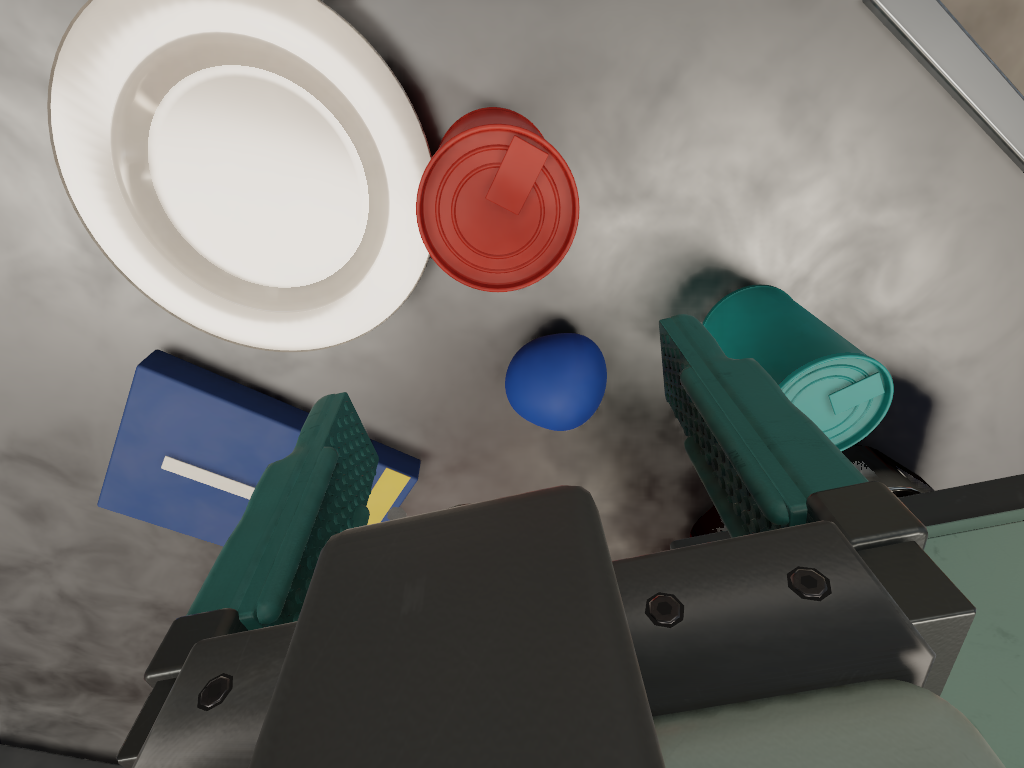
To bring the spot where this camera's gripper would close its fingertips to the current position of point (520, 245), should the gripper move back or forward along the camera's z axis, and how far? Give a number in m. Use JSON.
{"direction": "forward", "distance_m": 0.043}

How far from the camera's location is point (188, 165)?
0.25 m

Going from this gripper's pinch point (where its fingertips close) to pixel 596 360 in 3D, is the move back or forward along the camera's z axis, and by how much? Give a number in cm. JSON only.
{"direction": "forward", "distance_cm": 12.5}

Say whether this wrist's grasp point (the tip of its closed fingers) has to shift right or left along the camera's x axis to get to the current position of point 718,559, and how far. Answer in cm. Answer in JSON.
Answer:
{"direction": "right", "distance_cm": 2.9}

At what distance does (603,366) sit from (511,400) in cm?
5.7

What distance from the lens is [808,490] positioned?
8.5 cm

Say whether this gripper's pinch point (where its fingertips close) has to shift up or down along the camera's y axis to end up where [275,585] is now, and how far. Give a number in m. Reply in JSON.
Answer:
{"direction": "down", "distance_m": 0.036}

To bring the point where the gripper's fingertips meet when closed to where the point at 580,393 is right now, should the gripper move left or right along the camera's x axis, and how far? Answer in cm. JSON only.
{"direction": "right", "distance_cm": 3.8}

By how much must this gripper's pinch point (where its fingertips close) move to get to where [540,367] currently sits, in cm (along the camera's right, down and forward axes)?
(1.7, -1.2, 12.5)

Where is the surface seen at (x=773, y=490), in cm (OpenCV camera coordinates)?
(4.5, 1.8, 8.8)

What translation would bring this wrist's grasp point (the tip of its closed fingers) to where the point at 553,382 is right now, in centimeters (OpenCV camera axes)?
(2.4, -0.4, 12.0)

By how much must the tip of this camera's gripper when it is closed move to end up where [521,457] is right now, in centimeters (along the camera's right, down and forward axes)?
(0.8, 5.1, 21.2)

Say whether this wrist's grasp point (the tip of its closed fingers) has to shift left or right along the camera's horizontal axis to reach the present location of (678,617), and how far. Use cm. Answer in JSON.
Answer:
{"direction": "right", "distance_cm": 2.1}

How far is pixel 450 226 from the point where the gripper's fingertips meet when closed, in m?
0.08

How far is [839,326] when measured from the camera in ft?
1.07

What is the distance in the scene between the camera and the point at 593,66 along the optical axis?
0.24 meters

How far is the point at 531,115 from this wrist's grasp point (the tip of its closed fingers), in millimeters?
167

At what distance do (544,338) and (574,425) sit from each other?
0.05 metres

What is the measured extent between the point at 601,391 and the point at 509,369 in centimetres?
5.5

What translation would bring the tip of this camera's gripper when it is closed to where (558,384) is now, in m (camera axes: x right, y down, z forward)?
(0.026, -0.003, 0.119)
